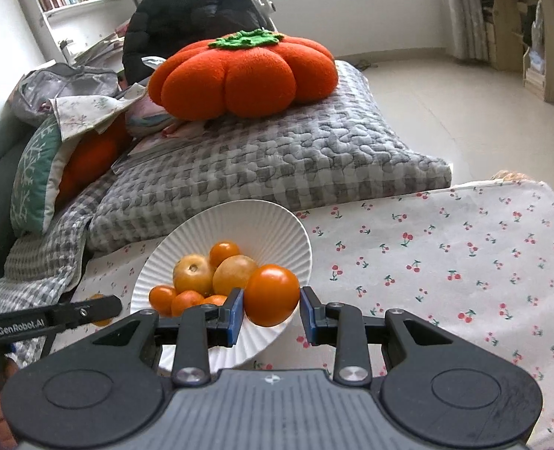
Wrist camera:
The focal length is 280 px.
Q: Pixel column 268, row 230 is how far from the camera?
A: 30.7cm
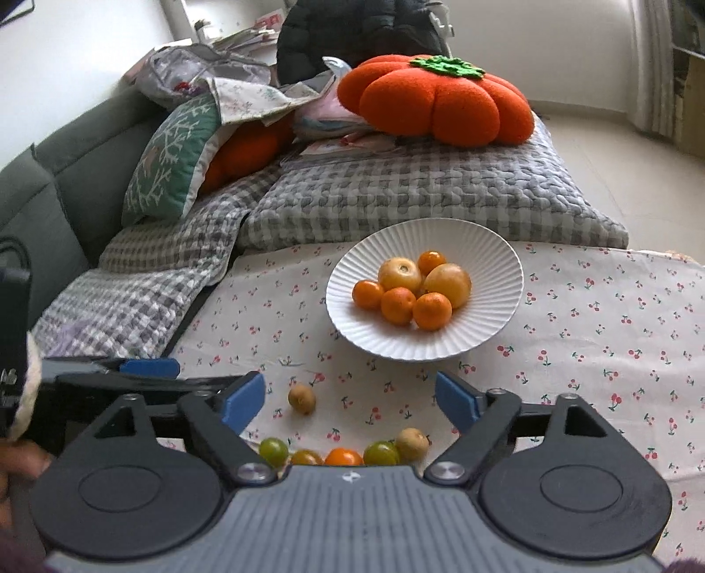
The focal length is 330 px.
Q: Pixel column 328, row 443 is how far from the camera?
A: 28.5cm
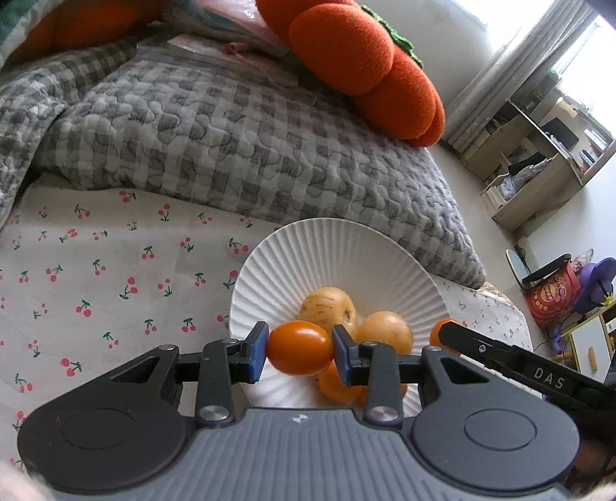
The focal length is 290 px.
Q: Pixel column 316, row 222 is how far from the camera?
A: 25.0cm
